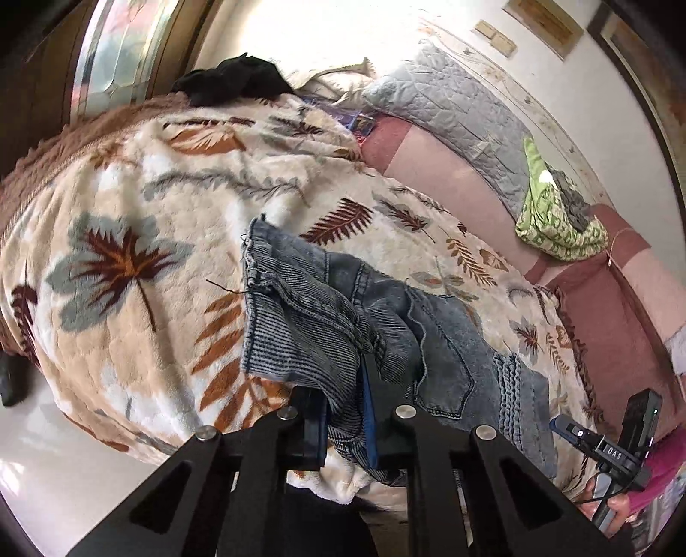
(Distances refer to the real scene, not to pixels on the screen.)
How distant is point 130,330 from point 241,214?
16.3cm

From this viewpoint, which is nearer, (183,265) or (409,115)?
(183,265)

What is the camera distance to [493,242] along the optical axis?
2.435 ft

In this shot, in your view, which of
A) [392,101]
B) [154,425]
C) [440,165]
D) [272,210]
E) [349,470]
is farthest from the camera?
[440,165]

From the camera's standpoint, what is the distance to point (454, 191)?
0.680 metres

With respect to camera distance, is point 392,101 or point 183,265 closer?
point 183,265

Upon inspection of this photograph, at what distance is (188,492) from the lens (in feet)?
0.139

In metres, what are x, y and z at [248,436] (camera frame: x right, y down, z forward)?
(-0.028, 0.042, 0.067)

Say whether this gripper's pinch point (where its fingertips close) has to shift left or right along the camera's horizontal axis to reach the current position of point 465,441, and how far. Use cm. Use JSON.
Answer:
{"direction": "right", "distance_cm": 3.9}

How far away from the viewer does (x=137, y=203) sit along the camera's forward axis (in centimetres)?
19.8

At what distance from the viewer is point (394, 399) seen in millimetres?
88

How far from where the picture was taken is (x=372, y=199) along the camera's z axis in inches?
18.86

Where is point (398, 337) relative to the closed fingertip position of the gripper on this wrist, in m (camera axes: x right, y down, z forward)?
(0.040, -0.005, 0.047)

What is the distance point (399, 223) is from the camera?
46.7 centimetres

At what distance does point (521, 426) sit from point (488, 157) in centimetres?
68.8

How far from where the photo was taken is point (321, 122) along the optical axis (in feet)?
1.914

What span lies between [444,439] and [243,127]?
0.540 metres

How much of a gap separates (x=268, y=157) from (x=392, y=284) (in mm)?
296

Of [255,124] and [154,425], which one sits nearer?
[154,425]

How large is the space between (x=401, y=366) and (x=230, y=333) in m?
0.125

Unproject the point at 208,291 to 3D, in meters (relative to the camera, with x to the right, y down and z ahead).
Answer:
(-0.107, -0.003, 0.191)

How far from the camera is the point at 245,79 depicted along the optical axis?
47.4 centimetres

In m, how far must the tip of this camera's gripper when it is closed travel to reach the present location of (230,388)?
0.090

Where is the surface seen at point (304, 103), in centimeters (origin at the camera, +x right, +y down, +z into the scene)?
(-10.5, -53.0, 58.5)

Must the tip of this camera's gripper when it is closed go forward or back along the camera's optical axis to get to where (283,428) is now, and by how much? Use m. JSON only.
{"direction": "back", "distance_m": 0.058}

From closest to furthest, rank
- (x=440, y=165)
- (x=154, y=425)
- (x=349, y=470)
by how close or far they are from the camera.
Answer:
(x=154, y=425), (x=349, y=470), (x=440, y=165)

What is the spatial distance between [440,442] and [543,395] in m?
0.397
